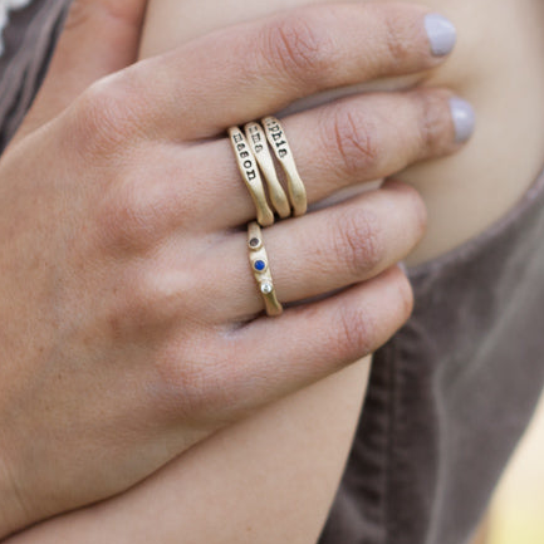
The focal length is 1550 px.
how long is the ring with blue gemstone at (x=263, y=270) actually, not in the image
About 1.8 centimeters, I think.
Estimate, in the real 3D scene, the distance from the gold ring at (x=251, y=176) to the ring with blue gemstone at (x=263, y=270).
They're about 1.8 centimeters apart.
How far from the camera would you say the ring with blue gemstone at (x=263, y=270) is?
Roughly 28.5 centimeters from the viewpoint.
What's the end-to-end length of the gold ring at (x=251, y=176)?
1.9 centimeters.
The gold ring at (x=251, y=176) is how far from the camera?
Roughly 28.3 centimeters from the viewpoint.
